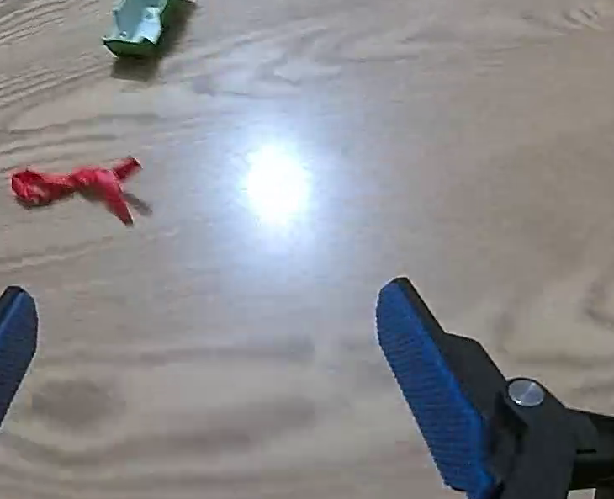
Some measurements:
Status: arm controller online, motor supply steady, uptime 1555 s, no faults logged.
<question>please estimate depth for the table at pixel (502, 77)
Measure in cm. Digits only.</question>
<answer>27.2</answer>
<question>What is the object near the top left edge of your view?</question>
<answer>A small, open green container-like object</answer>
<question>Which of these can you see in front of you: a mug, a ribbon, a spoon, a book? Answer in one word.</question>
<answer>Ribbon</answer>
<question>Tell me the distance between the camera and the point at (243, 170). Measure in cm. Digits only.</question>
<answer>25.6</answer>
<question>How far does the camera sit from the point at (209, 33), in cm? Digits only.</question>
<answer>30.2</answer>
<question>How much farther into the scene does the point at (355, 146) lie than the point at (590, 423), in cm? Digits only.</question>
<answer>17.6</answer>
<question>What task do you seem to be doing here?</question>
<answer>Possibly picking up small objects</answer>
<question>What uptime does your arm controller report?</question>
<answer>My arm controller reports an uptime of 1555 s.</answer>
